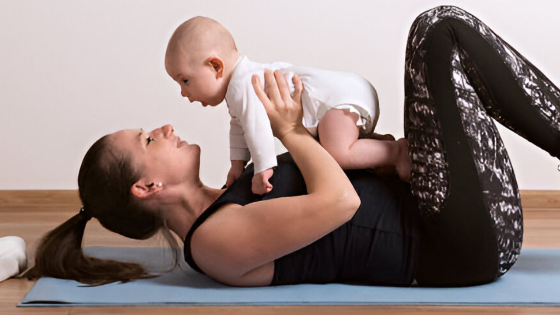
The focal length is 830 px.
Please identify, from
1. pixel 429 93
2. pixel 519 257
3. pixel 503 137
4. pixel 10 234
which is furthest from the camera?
pixel 503 137

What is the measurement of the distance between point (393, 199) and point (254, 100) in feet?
1.58

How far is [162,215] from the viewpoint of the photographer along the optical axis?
7.99 feet

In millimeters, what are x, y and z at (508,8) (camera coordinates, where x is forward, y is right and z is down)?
(3988, 1121, -731)

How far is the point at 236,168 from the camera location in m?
2.55

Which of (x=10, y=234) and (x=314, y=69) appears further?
(x=10, y=234)

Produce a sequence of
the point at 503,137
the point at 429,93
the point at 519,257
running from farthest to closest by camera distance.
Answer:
the point at 503,137, the point at 519,257, the point at 429,93

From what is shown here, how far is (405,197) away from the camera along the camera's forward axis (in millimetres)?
2338

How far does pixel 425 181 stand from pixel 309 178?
0.32m

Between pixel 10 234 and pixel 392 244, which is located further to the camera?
pixel 10 234

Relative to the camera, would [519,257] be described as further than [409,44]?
Yes

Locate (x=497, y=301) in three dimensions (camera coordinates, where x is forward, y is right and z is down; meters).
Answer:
(2.19, 0.58, 0.39)

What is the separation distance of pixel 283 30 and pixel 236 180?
1763mm

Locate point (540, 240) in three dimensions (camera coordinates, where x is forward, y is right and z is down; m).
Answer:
(3.18, 1.01, 0.32)

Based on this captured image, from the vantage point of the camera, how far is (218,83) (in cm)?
236

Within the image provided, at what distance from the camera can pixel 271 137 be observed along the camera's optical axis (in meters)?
2.30

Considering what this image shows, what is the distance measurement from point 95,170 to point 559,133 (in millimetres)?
1282

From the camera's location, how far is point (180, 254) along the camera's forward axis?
2.86 m

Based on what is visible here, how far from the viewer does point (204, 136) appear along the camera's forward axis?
4131 millimetres

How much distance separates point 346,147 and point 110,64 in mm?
2077

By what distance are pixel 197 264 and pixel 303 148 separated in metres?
0.46

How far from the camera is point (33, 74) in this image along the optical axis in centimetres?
413

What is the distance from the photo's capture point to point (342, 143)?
234 cm
